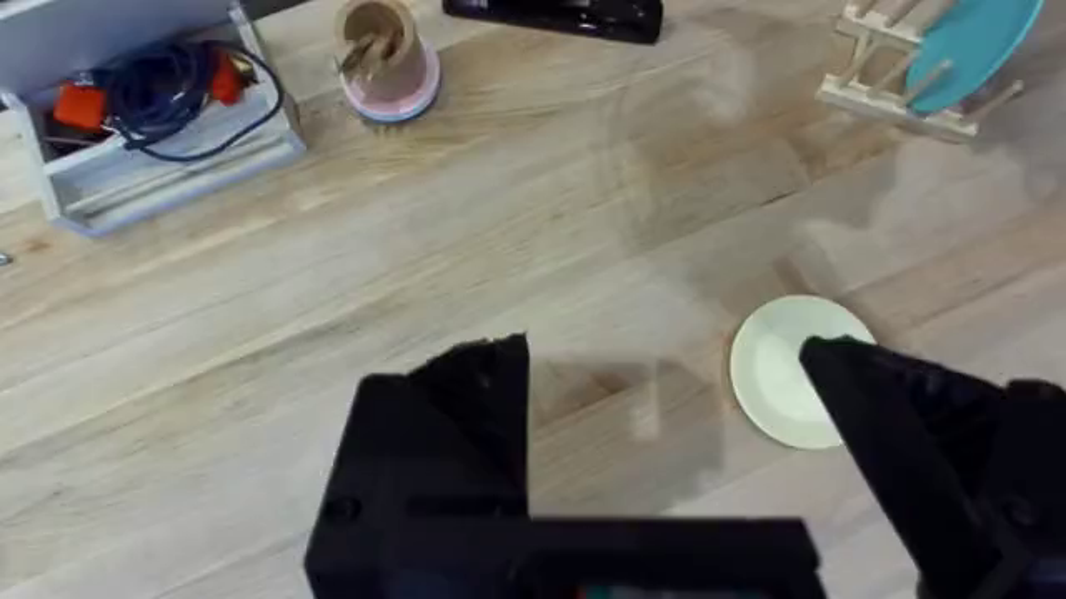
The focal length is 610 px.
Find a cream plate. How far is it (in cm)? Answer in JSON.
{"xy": [778, 400], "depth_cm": 45.4}
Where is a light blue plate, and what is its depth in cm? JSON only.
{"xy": [975, 39], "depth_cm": 45.1}
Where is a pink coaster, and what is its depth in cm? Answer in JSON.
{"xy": [393, 110], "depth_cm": 48.4}
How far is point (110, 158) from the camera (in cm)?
45.9
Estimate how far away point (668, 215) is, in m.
0.49
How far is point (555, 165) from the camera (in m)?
0.49
